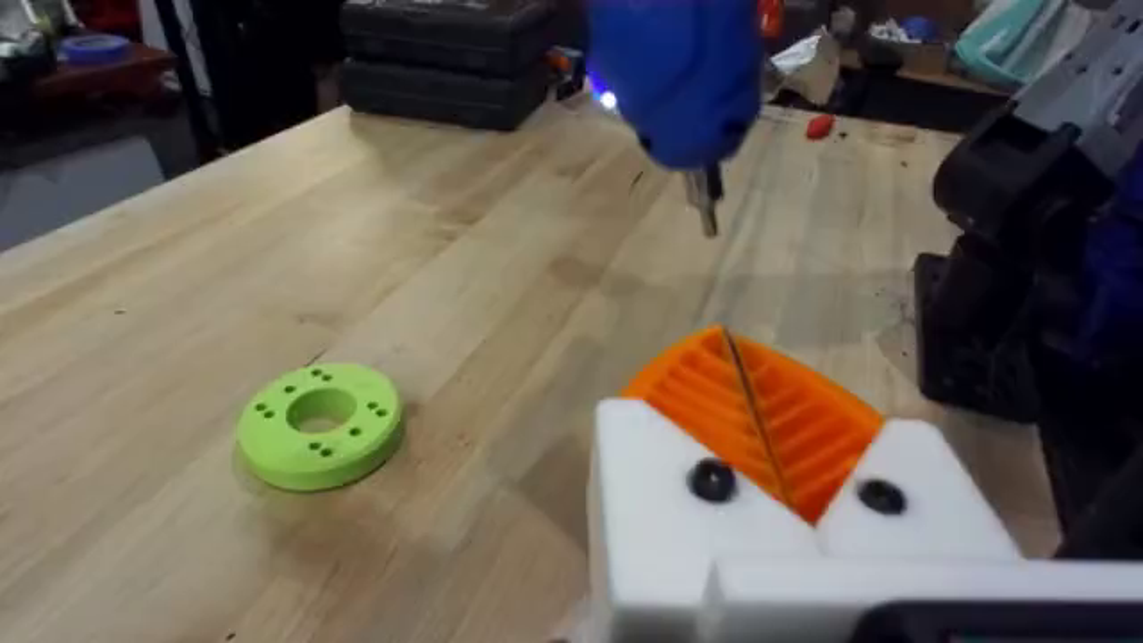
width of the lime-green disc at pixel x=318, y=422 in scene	87 millimeters.
